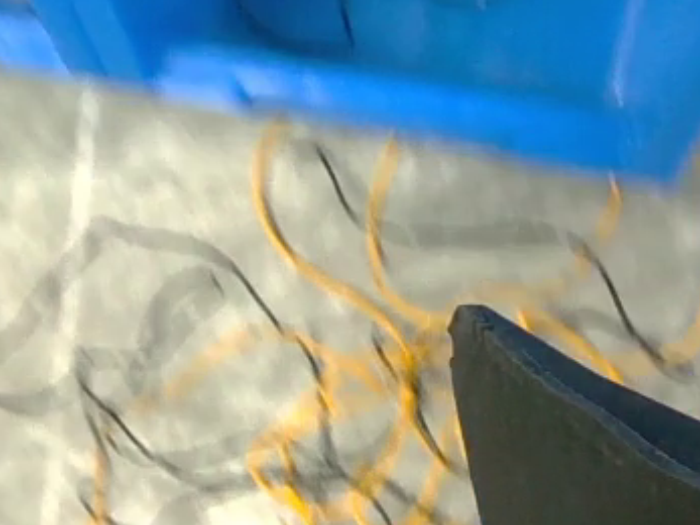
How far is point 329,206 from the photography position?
0.973ft

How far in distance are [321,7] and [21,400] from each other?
185mm

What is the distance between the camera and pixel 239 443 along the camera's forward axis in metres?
0.314

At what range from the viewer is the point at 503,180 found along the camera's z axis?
28.7cm

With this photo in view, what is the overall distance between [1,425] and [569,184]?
0.226m

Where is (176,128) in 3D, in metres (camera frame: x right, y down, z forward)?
(-0.061, -0.047, 0.300)

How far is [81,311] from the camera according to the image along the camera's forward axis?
1.037ft

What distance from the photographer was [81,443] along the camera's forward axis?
324 mm

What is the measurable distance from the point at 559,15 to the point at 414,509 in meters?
0.168

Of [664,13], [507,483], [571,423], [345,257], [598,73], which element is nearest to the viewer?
[571,423]

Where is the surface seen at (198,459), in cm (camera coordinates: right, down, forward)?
(-5.6, 7.1, 31.7)

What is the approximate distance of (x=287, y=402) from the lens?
1.014 feet

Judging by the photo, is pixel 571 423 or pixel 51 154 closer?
pixel 571 423

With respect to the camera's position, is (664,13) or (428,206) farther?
(428,206)

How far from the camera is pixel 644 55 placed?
245 mm

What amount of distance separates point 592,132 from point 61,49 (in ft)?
0.457

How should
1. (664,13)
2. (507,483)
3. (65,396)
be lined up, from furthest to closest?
1. (65,396)
2. (664,13)
3. (507,483)

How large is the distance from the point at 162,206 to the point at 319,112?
0.093 m

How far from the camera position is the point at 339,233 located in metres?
0.297

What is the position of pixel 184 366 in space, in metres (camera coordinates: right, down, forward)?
(-0.060, 0.037, 0.313)

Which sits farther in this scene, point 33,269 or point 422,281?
point 33,269

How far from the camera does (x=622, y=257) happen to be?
285mm

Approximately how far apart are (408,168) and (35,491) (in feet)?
0.618
